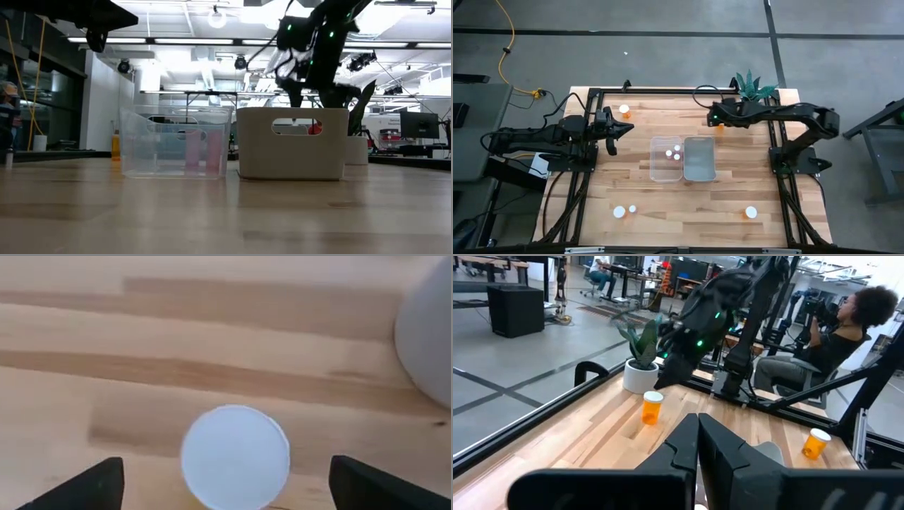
I'd like the distance from the camera to the upright bottle near column 235, row 458.
Answer: 14.1 cm.
how far apart the upright bottle near column 235, row 458 and the spot at pixel column 123, row 453
Answer: 10.1 cm.
How much is the distance from the spot at pixel column 267, row 332 to the spot at pixel column 284, row 270?
Answer: 4.7 cm.
Is the spot at pixel column 284, row 270 more remote from the camera than the spot at pixel column 123, row 453? Reply YES or NO.
Answer: YES.
please estimate depth for the spot at pixel column 284, row 263
Answer: 25.1 cm.
